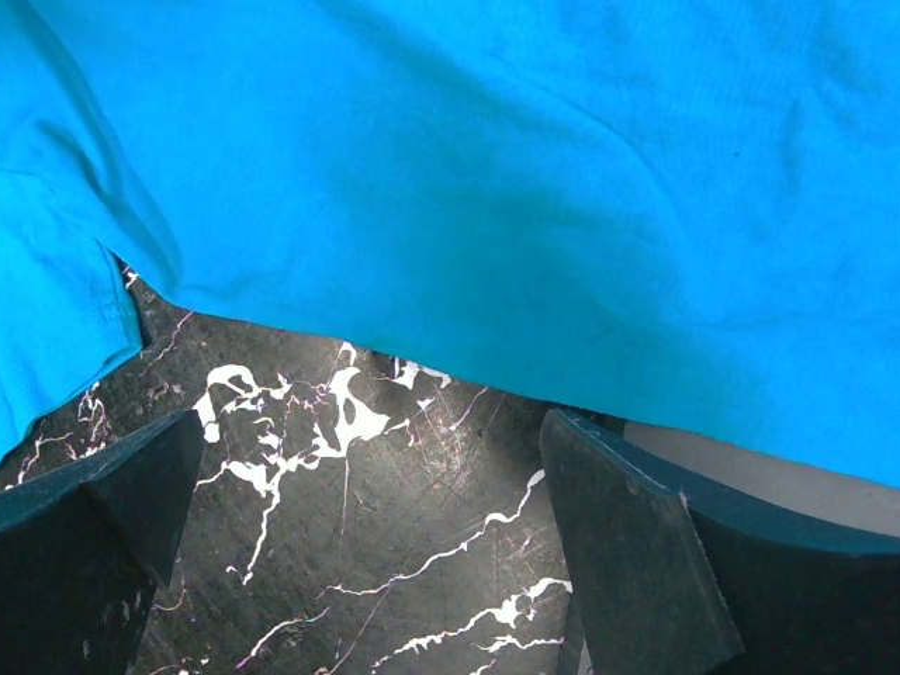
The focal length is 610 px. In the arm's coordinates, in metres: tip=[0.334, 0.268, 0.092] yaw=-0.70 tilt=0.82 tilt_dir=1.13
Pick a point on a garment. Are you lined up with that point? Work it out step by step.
Garment: pixel (615, 204)
Where the gripper would land if it went straight down: (407, 375)
Error right in the image: about 0.068 m
Error up in the image: about 0.057 m
Image right, in the arm's axes = (cos(yaw), sin(yaw)) = (cos(-0.70), sin(-0.70)) = (0.765, -0.644)
Image up, in the arm's axes = (-sin(yaw), cos(yaw)) = (0.644, 0.765)
Move = error right * image right + error up * image up = 0.068 * (0.765, -0.644) + 0.057 * (0.644, 0.765) = (0.089, 0.000) m
New position = tip + move = (0.334, 0.268) + (0.089, 0.000) = (0.423, 0.268) m
Distance to move = sqrt(0.089^2 + 0.000^2) = 0.089 m
Lined up (within 0.02 m)? 0.089 >= 0.02, so no
